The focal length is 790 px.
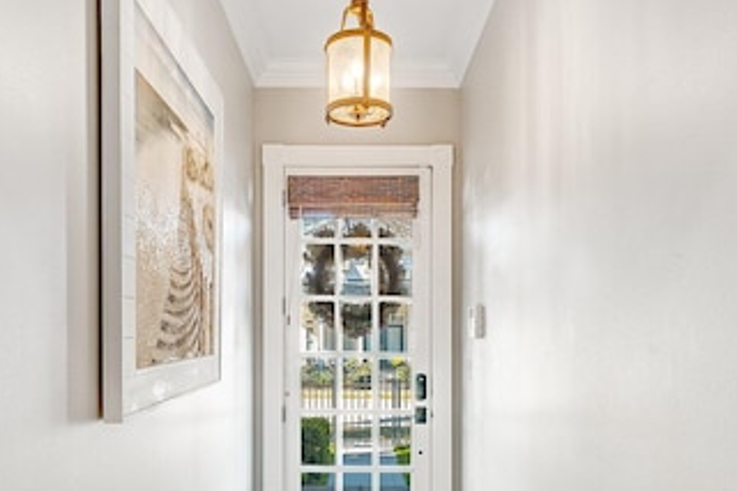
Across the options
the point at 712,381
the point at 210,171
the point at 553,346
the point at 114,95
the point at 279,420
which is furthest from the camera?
the point at 279,420

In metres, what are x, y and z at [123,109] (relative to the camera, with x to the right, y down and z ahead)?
(-0.52, -0.28, 1.70)

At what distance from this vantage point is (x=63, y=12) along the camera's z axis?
152cm

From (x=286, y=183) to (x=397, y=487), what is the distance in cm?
166

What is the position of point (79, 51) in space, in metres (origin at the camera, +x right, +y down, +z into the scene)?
(-0.57, -0.37, 1.60)

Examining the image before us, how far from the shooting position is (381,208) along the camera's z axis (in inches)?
159

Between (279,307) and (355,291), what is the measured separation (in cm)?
40

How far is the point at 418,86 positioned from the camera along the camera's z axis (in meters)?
4.16

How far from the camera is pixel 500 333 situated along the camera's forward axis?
300 centimetres

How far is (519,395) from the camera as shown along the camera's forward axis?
8.64 feet

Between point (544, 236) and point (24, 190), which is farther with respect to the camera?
point (544, 236)

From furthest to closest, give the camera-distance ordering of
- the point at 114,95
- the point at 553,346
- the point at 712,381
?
the point at 553,346, the point at 114,95, the point at 712,381

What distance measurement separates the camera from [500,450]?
2957 millimetres

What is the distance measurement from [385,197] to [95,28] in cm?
246

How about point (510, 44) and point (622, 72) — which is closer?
point (622, 72)

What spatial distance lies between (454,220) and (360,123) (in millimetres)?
1575

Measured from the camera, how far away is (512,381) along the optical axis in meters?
2.75

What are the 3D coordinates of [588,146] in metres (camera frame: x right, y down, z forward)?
(0.52, -0.23, 1.93)

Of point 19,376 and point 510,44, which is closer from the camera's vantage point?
point 19,376

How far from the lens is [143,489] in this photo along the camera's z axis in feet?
6.31

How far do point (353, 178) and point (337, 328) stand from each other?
764 millimetres

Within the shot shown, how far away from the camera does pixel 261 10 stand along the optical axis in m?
3.52

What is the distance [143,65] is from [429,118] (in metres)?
2.42
